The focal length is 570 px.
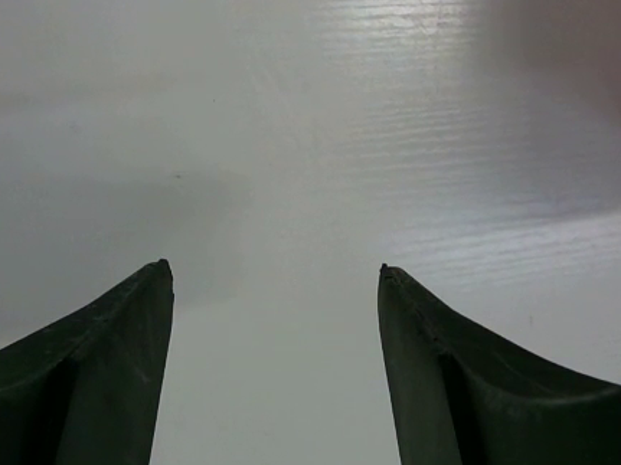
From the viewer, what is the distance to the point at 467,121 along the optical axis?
0.787ft

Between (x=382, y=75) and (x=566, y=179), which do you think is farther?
(x=566, y=179)

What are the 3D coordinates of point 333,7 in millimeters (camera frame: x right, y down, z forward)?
(9, -87, 215)

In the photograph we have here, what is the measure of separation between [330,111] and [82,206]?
0.11 meters

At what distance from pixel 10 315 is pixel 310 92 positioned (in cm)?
16.1

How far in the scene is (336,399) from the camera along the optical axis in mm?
283

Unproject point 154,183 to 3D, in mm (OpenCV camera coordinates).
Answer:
(-64, -20, 231)

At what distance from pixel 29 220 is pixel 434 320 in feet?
0.62

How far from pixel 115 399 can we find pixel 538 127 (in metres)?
0.21

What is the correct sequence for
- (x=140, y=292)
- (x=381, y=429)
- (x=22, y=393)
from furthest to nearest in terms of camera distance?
(x=381, y=429)
(x=140, y=292)
(x=22, y=393)

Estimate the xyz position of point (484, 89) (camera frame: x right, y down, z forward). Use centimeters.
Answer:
(7.3, -6.0, 23.6)

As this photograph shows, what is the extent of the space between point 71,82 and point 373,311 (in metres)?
0.16

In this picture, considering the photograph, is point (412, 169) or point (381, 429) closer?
point (412, 169)

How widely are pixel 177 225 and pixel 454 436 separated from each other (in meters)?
0.18

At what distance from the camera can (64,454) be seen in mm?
79

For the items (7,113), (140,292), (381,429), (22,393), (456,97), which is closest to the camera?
(22,393)

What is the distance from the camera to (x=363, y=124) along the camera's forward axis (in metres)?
0.23

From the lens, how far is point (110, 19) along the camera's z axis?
0.676 feet

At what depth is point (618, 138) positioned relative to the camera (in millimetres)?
253

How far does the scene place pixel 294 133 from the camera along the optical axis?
0.23 metres

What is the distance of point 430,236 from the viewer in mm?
258

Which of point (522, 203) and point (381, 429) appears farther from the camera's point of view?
point (381, 429)

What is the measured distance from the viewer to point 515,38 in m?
0.23
